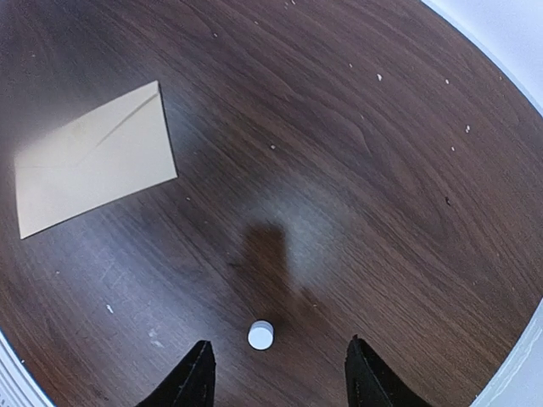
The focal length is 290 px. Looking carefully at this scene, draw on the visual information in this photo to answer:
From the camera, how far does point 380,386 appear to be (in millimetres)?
61

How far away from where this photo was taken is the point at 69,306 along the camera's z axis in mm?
236

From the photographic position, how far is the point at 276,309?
0.24 metres

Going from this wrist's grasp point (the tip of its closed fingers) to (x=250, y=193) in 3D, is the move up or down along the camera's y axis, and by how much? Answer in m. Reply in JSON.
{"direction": "up", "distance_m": 0.061}

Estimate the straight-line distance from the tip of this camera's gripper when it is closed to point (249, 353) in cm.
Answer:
16.2

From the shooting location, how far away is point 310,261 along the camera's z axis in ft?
0.79

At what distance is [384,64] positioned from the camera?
0.27 m

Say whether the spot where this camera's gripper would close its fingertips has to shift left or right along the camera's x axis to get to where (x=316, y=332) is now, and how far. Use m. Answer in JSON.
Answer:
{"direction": "right", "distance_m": 0.034}

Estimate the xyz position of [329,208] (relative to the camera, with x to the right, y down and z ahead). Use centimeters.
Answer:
(4.7, 0.6, 24.8)

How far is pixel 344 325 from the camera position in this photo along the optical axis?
23.4cm

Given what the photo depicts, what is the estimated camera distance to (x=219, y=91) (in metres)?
0.27

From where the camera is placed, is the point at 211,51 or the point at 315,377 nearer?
the point at 315,377

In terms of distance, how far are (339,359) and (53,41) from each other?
0.54 metres

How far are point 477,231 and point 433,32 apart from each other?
0.24m

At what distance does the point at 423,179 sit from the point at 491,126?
12.5cm

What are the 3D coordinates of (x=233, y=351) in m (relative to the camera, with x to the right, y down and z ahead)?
(-0.037, 0.133, 0.231)

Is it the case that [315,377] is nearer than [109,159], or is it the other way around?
[315,377]

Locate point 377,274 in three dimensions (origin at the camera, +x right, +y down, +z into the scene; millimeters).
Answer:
(90, 64, 239)

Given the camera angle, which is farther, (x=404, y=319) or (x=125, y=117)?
(x=125, y=117)

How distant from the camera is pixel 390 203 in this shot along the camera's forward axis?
0.25 m

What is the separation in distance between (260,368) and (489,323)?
0.794 feet

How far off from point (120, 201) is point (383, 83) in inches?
11.37

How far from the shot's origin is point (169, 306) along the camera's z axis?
237 mm

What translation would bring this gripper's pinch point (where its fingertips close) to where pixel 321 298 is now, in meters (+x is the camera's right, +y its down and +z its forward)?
(0.038, 0.029, 0.145)

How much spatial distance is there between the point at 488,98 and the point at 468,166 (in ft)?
0.34
